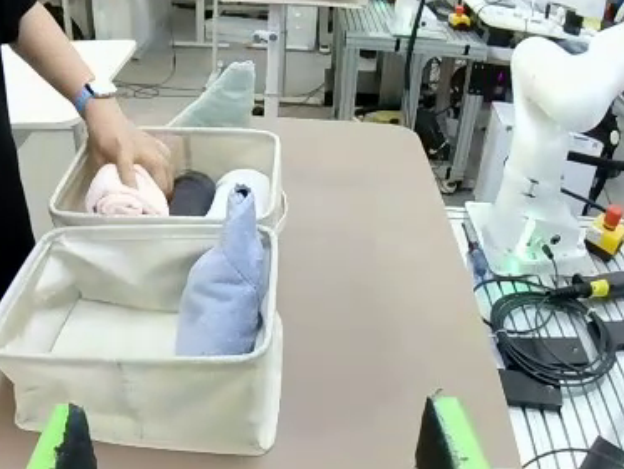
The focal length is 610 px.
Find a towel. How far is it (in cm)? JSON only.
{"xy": [111, 198], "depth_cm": 71.3}
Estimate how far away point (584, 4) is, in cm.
229.5
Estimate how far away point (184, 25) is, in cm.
450.2
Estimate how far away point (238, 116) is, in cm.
99.5
